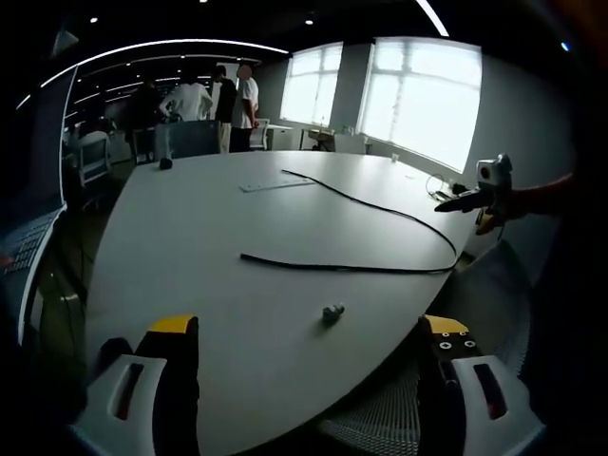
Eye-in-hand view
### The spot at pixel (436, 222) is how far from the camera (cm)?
The spot at pixel (436, 222) appears at a camera distance of 66 cm.

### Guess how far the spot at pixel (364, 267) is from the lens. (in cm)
From the lens, the spot at pixel (364, 267) is about 38 cm away.

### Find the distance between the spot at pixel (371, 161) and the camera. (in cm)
From the lens, the spot at pixel (371, 161) is about 151 cm away.

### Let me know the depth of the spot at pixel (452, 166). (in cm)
From the viewpoint of this photo, the spot at pixel (452, 166) is 188 cm away.

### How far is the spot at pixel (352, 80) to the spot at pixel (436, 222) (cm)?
The distance separating the spot at pixel (352, 80) and the spot at pixel (436, 222) is roughly 310 cm.

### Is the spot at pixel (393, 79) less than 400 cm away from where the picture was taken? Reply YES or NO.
YES

